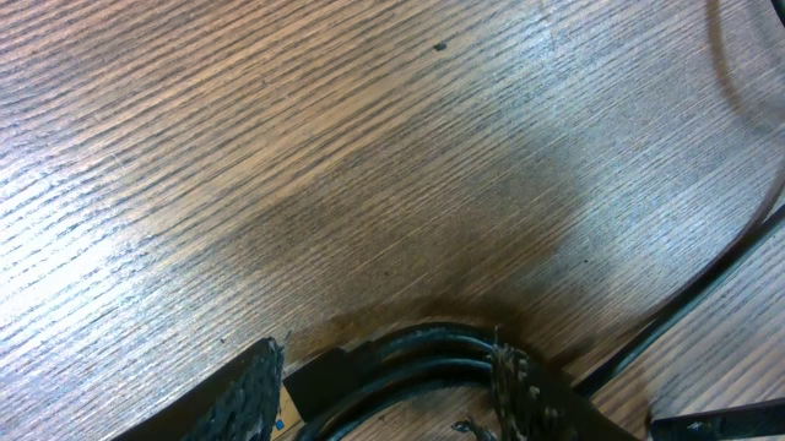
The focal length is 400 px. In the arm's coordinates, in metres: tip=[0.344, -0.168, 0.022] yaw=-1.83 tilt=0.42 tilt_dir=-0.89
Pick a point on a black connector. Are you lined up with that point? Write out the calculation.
Black connector: at (321, 380)
Spot straight below the gripper: (362, 312)
Error right in the picture ≈ -0.013 m
Error up in the picture ≈ -0.021 m
Picture right, in the arm's axes = (cos(yaw), sin(yaw)) = (cos(-1.83), sin(-1.83)) = (-0.256, -0.967)
Picture up, in the arm's axes = (-sin(yaw), cos(yaw)) = (0.967, -0.256)
Move = error right × picture right + error up × picture up = -0.013 × (-0.256, -0.967) + (-0.021) × (0.967, -0.256) = (-0.017, 0.018) m
Goal = tip + move = (0.344, -0.168) + (-0.017, 0.018) = (0.327, -0.150) m
Length of the move = √((-0.017)² + 0.018²) = 0.025 m
Lined up (within 0.02 m)? 0.025 ≥ 0.02, so no
